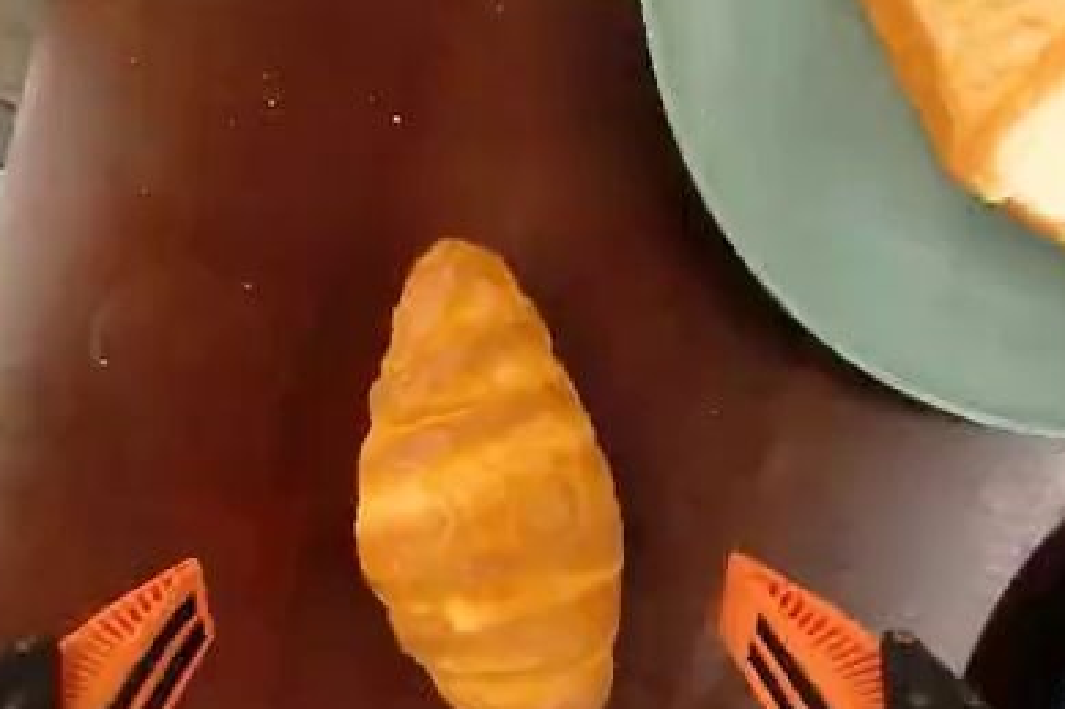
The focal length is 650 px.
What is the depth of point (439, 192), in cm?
18.3
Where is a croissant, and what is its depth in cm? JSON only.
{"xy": [488, 513], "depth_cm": 14.9}
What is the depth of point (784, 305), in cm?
17.0
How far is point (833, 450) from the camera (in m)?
0.190
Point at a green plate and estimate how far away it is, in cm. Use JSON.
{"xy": [904, 272], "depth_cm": 17.9}
